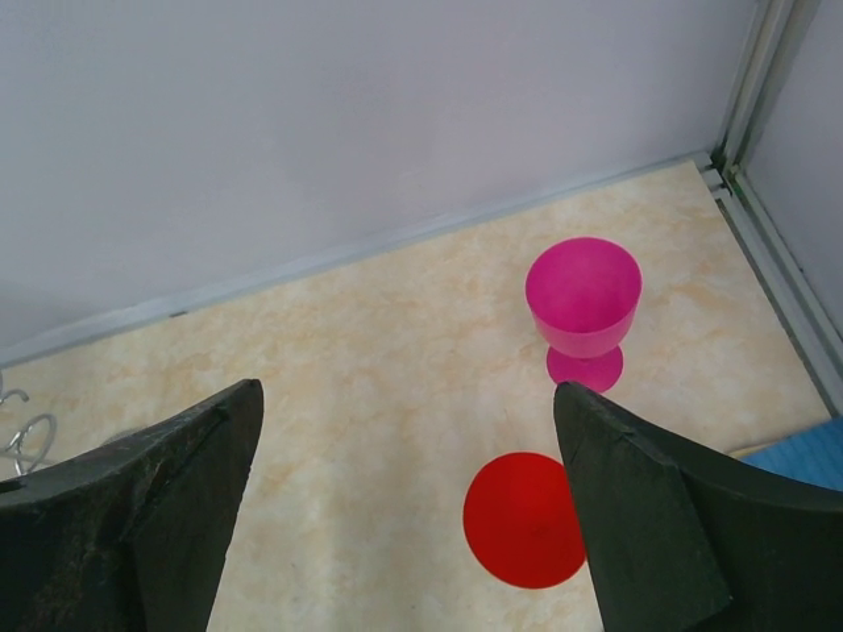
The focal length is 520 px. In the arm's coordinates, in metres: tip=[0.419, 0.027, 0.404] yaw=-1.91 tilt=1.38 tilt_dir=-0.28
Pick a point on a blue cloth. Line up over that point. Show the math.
Blue cloth: pixel (809, 457)
Where the gripper would land: (507, 507)
Gap right in the picture ≈ 0.236 m
Gap up in the picture ≈ 0.049 m
Picture right, in the arm's axes = (cos(yaw), sin(yaw)) = (cos(-1.91), sin(-1.91)) = (-0.333, -0.943)
Picture up, in the arm's axes = (-sin(yaw), cos(yaw)) = (0.943, -0.333)
Move = gap right × picture right + gap up × picture up = 0.236 × (-0.333, -0.943) + 0.049 × (0.943, -0.333) = (-0.032, -0.239) m
Target = tip + move = (0.419, 0.027) + (-0.032, -0.239) = (0.387, -0.212) m
Length of the move = √((-0.032)² + (-0.239)²) = 0.241 m
Already lined up (within 0.02 m)? 0.241 ≥ 0.02, so no
